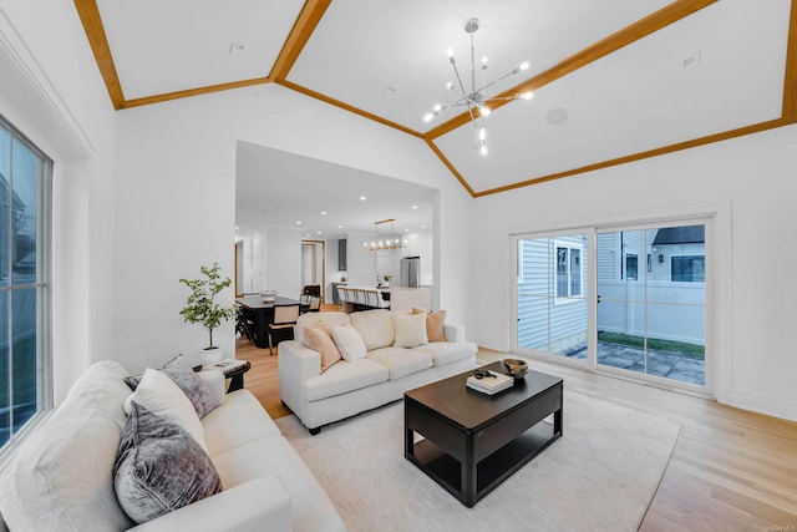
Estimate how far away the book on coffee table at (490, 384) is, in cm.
240.2
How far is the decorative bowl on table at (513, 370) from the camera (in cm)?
260.9
